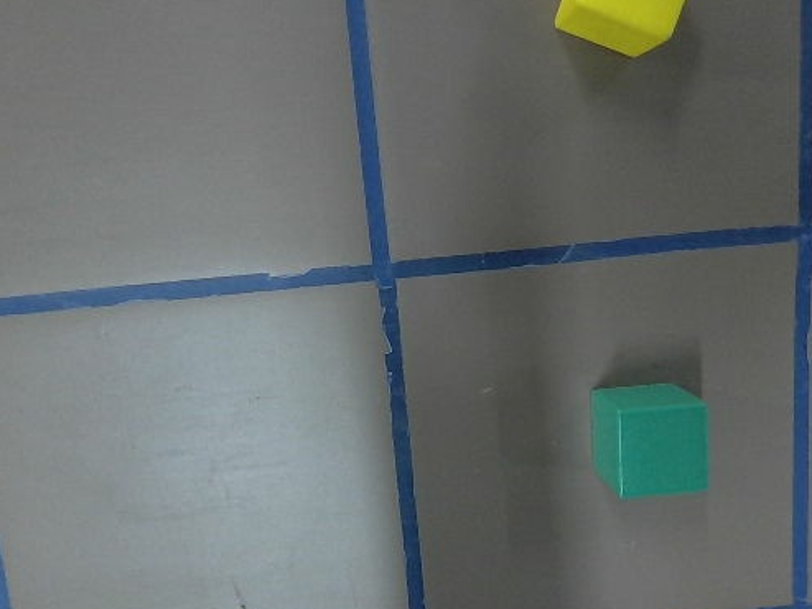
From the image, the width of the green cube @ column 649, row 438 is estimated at 64 mm.
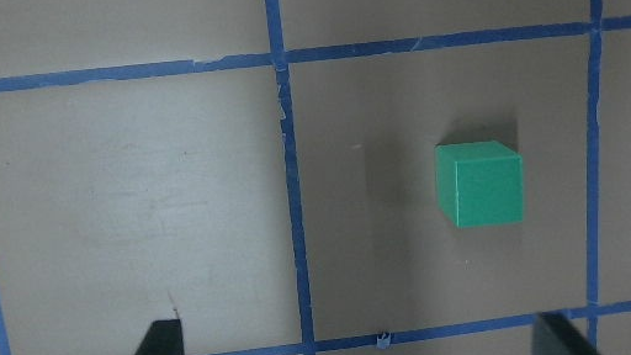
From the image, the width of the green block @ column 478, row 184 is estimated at 63 mm.
